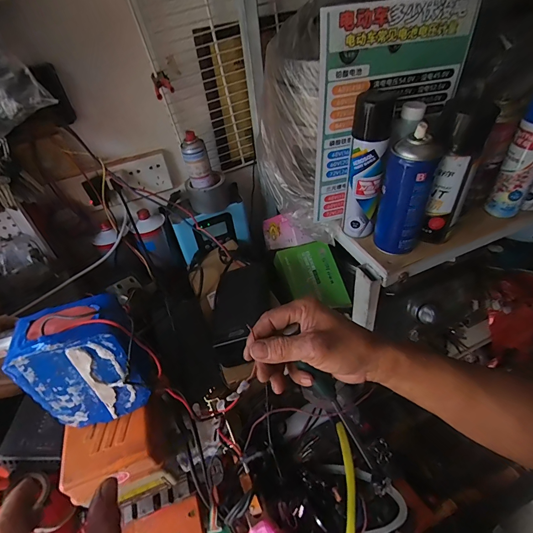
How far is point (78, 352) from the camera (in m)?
0.358
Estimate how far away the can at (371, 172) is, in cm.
49.1
